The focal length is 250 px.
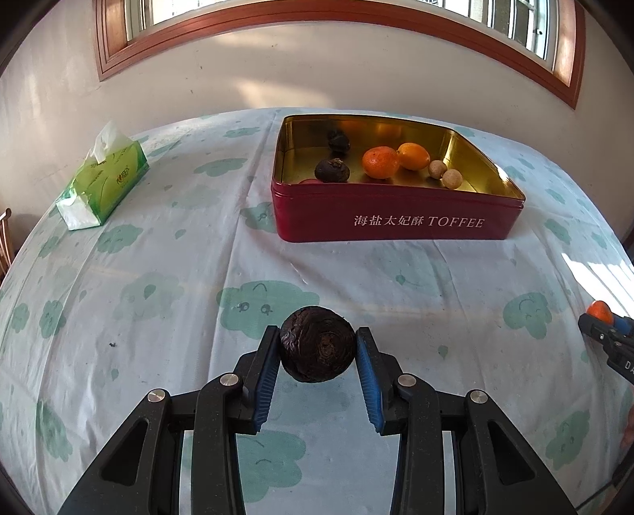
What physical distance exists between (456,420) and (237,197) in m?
0.246

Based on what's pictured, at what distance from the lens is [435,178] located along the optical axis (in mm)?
262

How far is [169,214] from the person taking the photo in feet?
0.732

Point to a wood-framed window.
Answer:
(315, 15)

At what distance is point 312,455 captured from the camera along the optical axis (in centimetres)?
9.6

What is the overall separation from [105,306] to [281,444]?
0.176 meters

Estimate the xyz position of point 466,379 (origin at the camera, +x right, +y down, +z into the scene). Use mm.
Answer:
(93, 74, 119)

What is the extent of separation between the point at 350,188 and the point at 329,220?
30 millimetres

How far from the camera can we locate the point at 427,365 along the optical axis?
0.419ft

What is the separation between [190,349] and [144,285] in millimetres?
76

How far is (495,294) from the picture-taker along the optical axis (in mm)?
160

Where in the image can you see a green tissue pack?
[102, 181]

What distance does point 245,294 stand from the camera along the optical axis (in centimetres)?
16.1

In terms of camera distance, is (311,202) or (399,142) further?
(399,142)

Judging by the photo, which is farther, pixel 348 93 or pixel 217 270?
pixel 348 93

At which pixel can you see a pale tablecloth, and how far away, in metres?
(154, 277), 0.170 metres

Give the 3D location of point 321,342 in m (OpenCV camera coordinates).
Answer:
(0.002, 0.037, 0.103)

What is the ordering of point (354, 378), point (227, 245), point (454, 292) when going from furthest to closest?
point (227, 245), point (454, 292), point (354, 378)

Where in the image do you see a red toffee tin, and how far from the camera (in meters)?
(396, 213), 0.177 meters

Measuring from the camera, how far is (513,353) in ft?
0.413

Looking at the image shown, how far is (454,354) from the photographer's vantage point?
0.131 m
